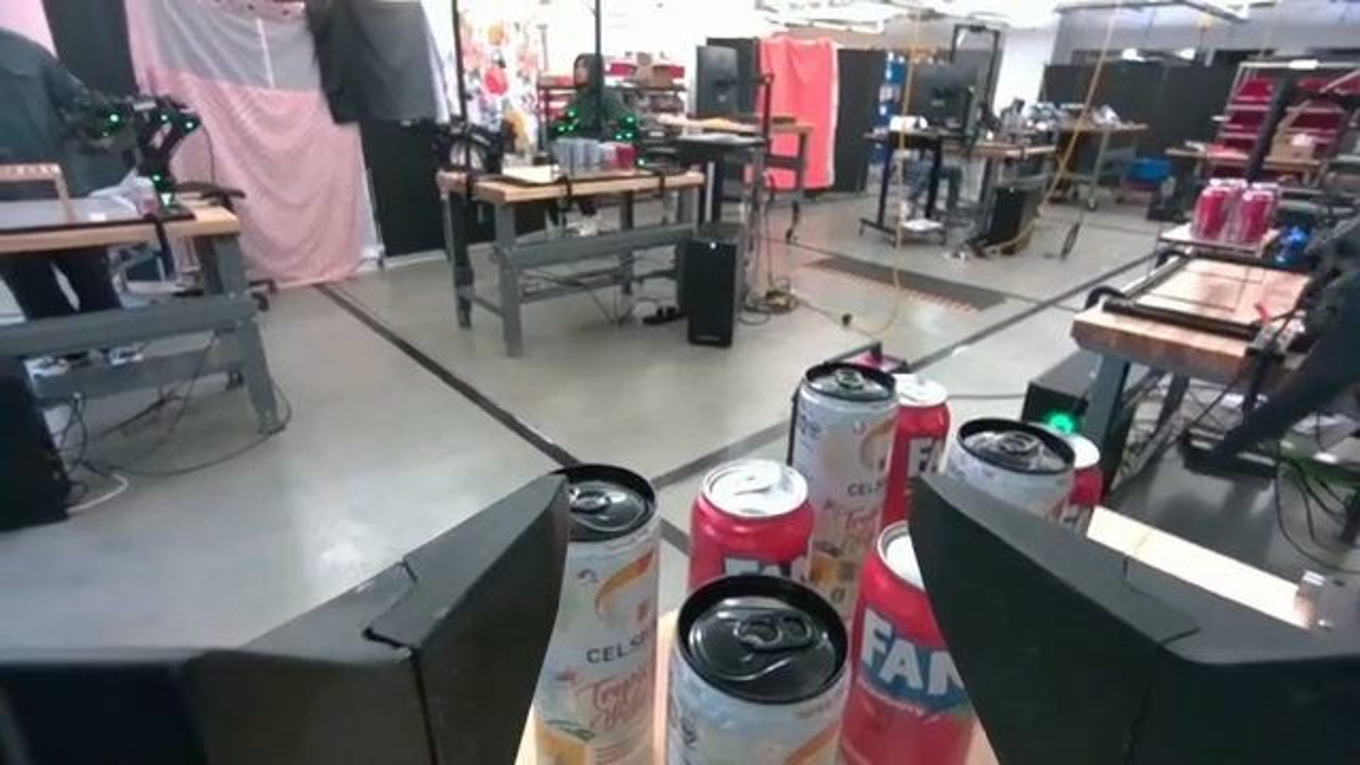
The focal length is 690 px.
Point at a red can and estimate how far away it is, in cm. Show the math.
Position in the image: (753, 508)
Edge pixels: (691, 525), (812, 525)
Size in pixels = 812 - 691 = 121 px
Actual size ≈ 6.0 cm
Distance = focal length × actual size / size in pixels = 690 × 6.0 / 121 = 34.2 cm
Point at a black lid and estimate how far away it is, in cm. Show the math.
Position in the image: (761, 638)
Edge pixels: (678, 638), (846, 638)
Size in pixels = 846 - 678 = 168 px
Actual size ≈ 5.2 cm
Distance = focal length × actual size / size in pixels = 690 × 5.2 / 168 = 21.4 cm
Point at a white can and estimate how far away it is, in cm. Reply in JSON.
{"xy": [598, 681], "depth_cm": 28.1}
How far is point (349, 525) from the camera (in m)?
2.208
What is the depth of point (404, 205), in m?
5.000
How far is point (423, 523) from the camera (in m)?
2.227
